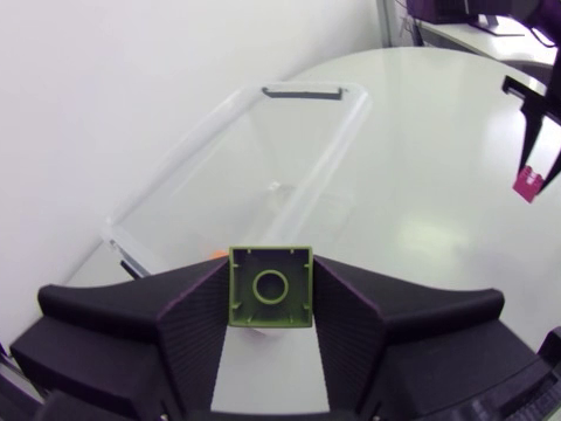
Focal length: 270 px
Query: Of the spot at x=57, y=242 and the spot at x=373, y=101, is the latter farther from the camera?
Result: yes
Query: Quick check: how far is the spot at x=423, y=55 from the spot at x=253, y=188?
Result: roughly 29.5 inches
Query: Estimate how far the spot at x=236, y=178 lies from the spot at x=373, y=101 in the physical scene.
Result: roughly 15.5 inches
Query: From where this photo was taken, how far away is the spot at x=338, y=406?
Result: roughly 2.5 inches
Query: From this vantage point, how far off is the spot at x=379, y=85?
Result: roughly 23.5 inches
Query: I want to know how far the spot at x=236, y=178 is from the camera.
Result: roughly 14.8 inches
